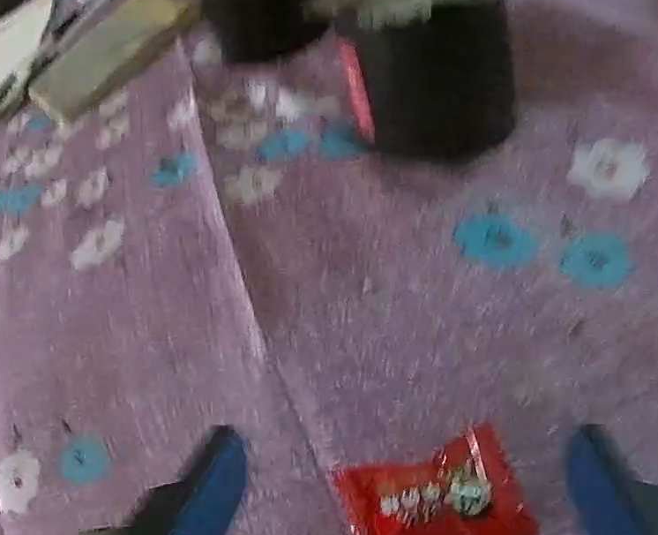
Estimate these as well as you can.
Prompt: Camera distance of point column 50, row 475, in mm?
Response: 155 millimetres.

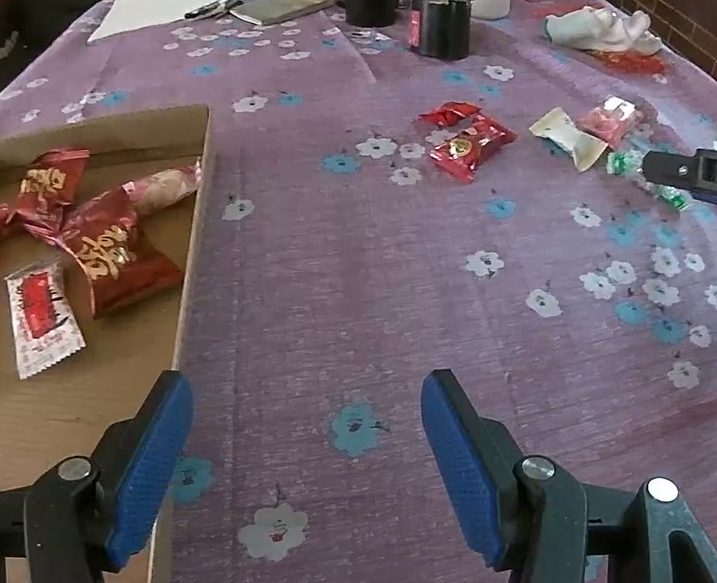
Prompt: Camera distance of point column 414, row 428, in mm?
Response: 181 millimetres.

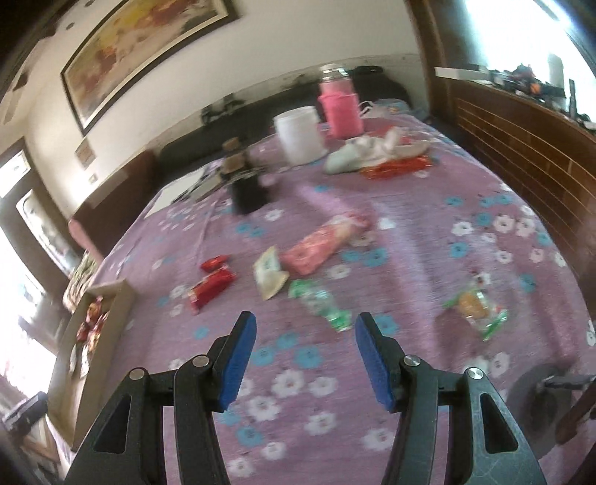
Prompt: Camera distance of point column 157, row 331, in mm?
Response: 239 millimetres.

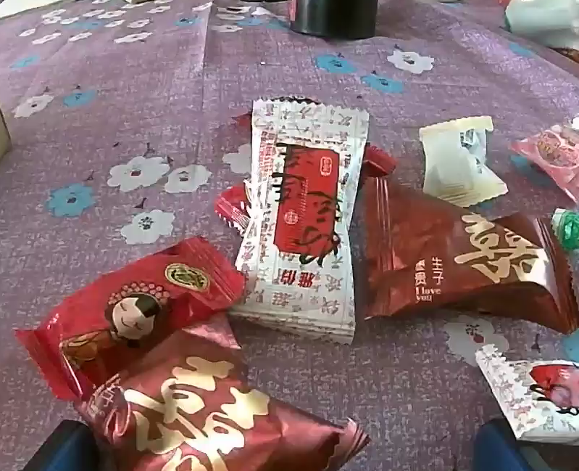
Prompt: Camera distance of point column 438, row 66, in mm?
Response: 250 millimetres.

